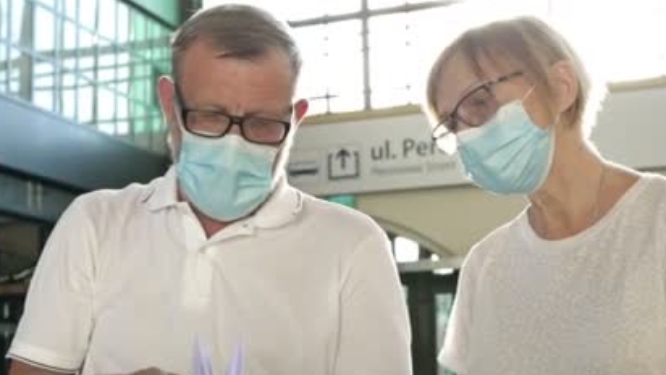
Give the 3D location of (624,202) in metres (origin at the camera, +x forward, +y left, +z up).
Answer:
(1.87, -0.48, -0.03)

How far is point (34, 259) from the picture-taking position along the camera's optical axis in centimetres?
1076

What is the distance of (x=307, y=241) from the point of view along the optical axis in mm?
1829

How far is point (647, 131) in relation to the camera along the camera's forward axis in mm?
12161

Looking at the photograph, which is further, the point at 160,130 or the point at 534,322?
the point at 160,130

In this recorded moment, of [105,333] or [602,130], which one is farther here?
[602,130]

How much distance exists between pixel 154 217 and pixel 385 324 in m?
0.42

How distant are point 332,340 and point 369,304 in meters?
0.08

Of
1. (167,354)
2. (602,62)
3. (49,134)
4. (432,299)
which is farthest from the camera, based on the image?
(432,299)

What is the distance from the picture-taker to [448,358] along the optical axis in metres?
2.11

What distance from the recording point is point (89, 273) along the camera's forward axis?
70.7 inches

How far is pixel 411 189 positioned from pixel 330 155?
1.03 metres

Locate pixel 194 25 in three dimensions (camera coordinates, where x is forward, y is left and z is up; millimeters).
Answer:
(1760, 216, 253)

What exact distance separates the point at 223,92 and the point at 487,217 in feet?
36.3

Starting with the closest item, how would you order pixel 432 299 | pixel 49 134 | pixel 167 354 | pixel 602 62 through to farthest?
pixel 167 354, pixel 602 62, pixel 49 134, pixel 432 299

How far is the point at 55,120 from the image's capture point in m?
10.7

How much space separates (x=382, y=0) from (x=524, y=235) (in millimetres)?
11707

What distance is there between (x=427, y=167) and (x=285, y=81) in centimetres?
1111

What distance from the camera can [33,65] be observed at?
10514mm

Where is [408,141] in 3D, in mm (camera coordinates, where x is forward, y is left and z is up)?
(12852, -851, 521)

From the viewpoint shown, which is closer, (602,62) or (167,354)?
(167,354)

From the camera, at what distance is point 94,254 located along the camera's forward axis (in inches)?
71.2

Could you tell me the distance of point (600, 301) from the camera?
6.03 ft
